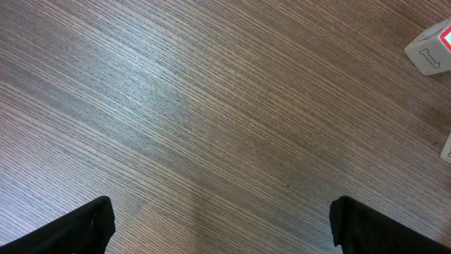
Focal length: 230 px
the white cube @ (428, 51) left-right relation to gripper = Right
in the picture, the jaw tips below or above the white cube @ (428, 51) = Below
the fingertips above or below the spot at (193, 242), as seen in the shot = Above
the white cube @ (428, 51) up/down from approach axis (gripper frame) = Up: 48 mm
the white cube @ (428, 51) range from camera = 176 mm
